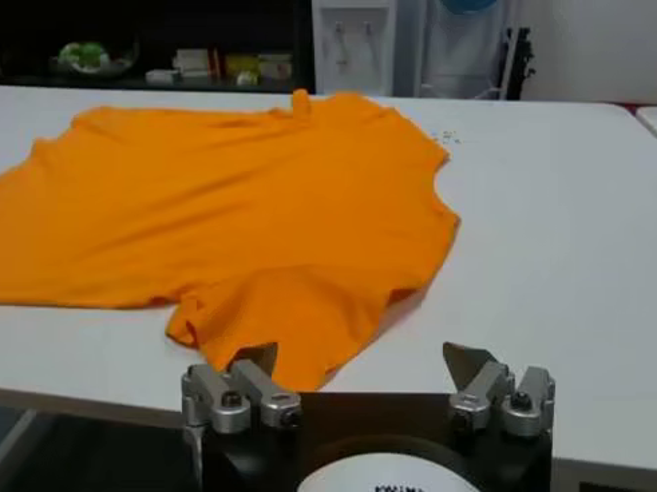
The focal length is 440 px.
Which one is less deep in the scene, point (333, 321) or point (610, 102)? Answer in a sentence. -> Comparing how far point (333, 321) and point (610, 102) are from the camera, the nearer is point (333, 321).
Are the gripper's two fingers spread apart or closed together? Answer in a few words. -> Spread apart.
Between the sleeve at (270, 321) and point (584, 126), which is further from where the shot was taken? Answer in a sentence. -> Ranking point (584, 126) and the sleeve at (270, 321) by depth, the farther comes out as point (584, 126).
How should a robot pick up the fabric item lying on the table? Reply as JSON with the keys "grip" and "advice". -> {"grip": "gentle pinch", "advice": "Pinch a raised fold or edge and lift slowly so the fabric doesn't snag."}
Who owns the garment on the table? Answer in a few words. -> Can't tell from the photo.
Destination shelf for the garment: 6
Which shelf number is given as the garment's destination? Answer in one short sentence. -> The garment should go to shelf 6.
